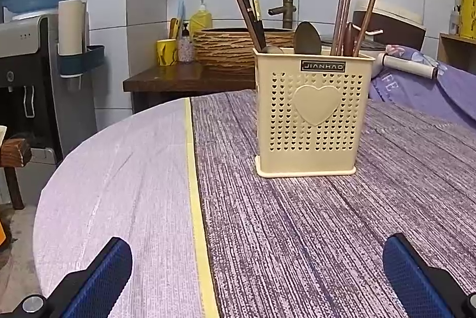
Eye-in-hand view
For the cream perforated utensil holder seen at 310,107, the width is 5.2 in.
